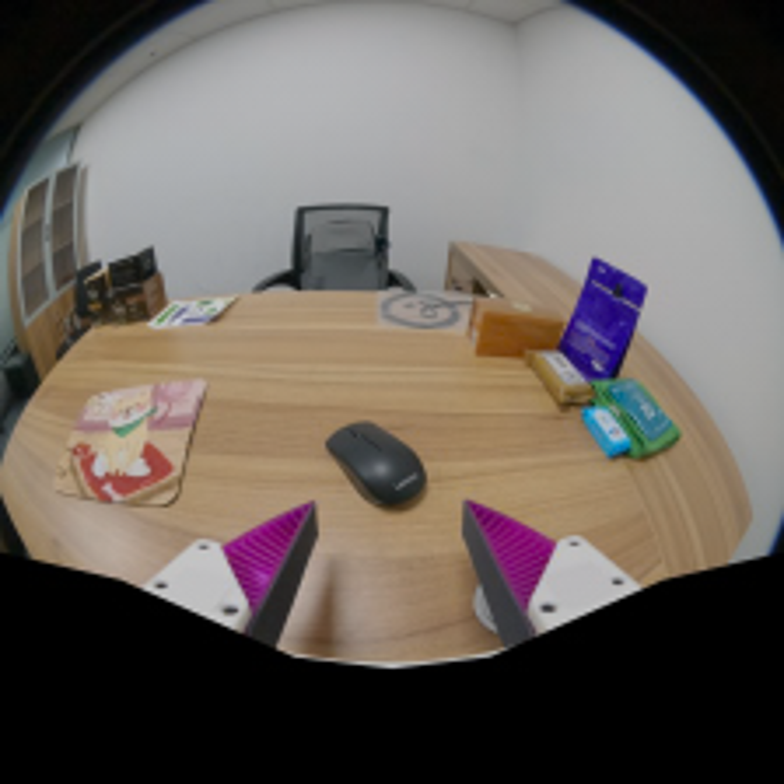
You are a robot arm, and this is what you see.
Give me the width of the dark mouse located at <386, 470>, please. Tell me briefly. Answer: I'd say 2.0 inches.
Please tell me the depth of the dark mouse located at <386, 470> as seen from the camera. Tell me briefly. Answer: 10.2 inches.
